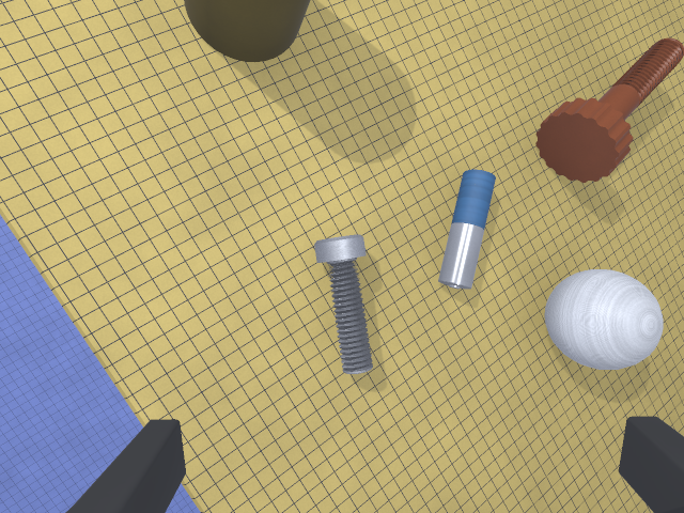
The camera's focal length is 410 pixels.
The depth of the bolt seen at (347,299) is 198 mm.
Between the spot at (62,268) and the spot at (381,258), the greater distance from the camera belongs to the spot at (381,258).
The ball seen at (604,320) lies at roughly 208 mm from the camera.
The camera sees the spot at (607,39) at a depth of 280 mm.
